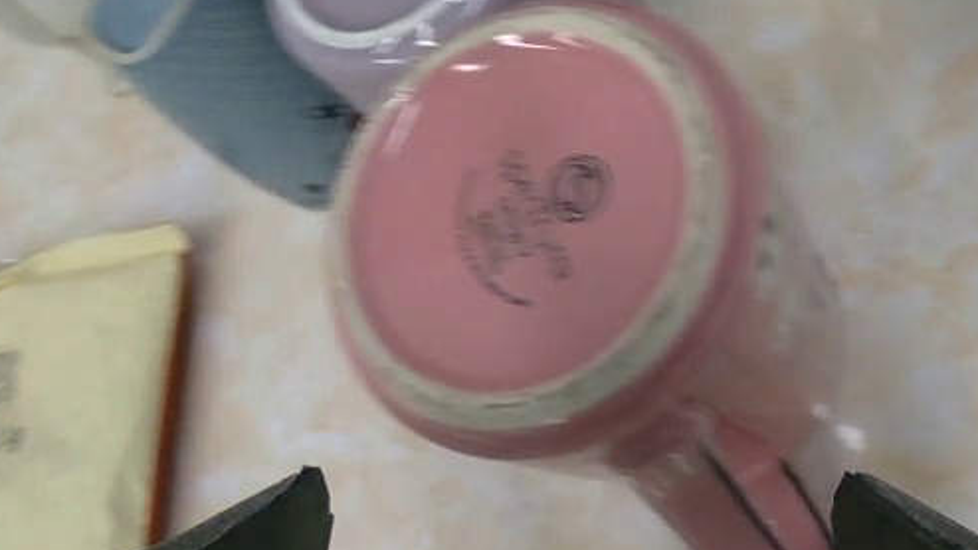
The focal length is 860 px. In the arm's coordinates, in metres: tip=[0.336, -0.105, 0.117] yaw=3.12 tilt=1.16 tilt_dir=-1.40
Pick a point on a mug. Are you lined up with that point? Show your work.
Mug: at (588, 325)
Going straight down, the gripper lands at: (727, 532)
Offset right in the picture ≈ 0.008 m (measured in the arm's xy plane; from this camera angle, the point appears left of the landing spot)
Offset up in the picture ≈ 0.025 m
Picture right, in the arm's axes = (cos(yaw), sin(yaw)) = (cos(3.12), sin(3.12)) = (-1.000, 0.022)
Picture up, in the arm's axes = (-sin(yaw), cos(yaw)) = (-0.022, -1.000)
Move = offset right · picture right + offset up · picture up = 0.008 · (-1.000, 0.022) + 0.025 · (-0.022, -1.000) = (-0.009, -0.025) m
New position = tip + move = (0.336, -0.105) + (-0.009, -0.025) = (0.327, -0.130) m
Distance to move = √((-0.009)² + (-0.025)²) = 0.027 m
Lined up (within 0.02 m)? 0.027 ≥ 0.02, so no
